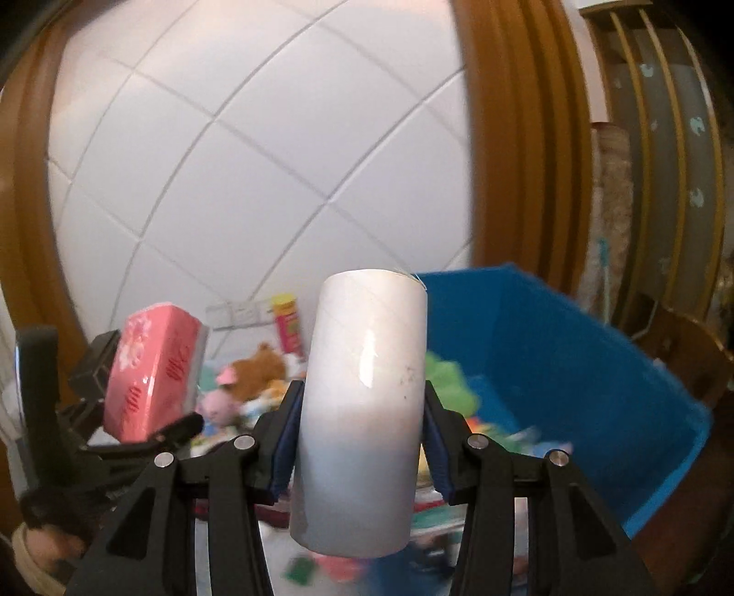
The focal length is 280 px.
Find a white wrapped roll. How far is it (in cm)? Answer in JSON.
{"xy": [362, 404], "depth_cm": 9.0}
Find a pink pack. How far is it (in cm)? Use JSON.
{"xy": [151, 366], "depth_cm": 16.7}
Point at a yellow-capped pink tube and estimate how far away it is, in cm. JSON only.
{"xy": [286, 320], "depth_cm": 74.5}
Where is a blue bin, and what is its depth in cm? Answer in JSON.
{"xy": [564, 366], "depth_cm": 40.5}
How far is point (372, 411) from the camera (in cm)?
8.9
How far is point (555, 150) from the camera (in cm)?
61.2
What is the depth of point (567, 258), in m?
0.80
